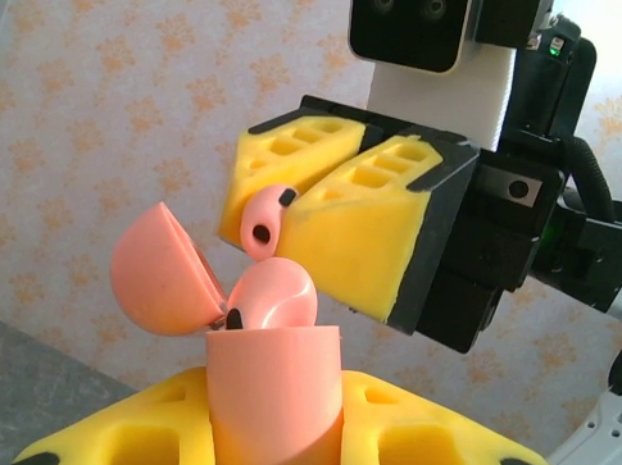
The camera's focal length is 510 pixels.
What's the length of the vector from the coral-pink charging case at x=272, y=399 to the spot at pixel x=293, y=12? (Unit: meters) 0.663 m
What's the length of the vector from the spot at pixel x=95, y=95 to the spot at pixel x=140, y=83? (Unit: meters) 0.068 m
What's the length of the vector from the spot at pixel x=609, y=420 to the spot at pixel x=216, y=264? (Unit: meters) 0.476 m
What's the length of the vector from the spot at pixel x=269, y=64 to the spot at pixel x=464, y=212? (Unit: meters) 0.546 m
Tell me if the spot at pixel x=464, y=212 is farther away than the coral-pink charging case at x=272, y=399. yes
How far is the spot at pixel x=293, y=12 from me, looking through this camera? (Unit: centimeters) 65.6 cm
